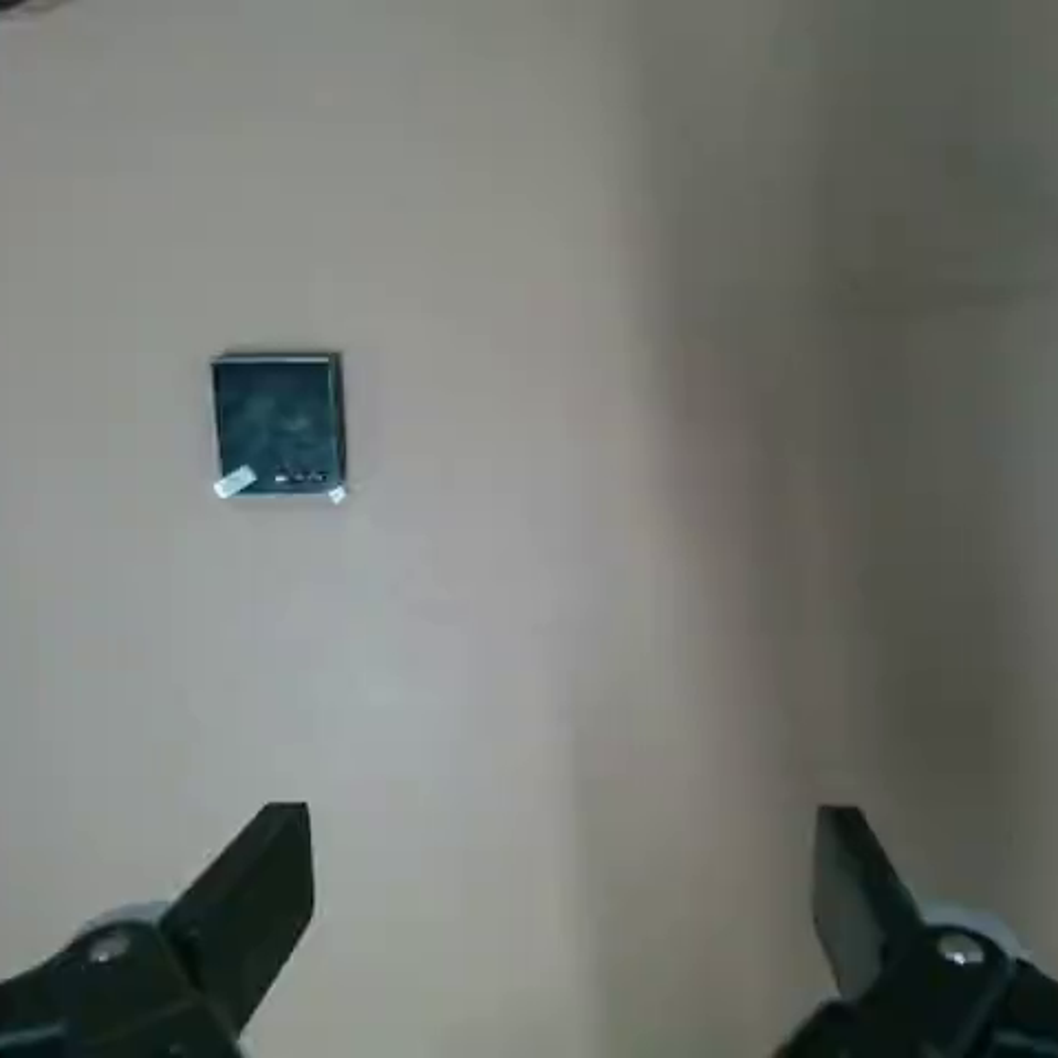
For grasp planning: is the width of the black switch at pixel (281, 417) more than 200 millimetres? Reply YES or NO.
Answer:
NO
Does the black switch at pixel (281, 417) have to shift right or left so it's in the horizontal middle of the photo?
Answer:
Right
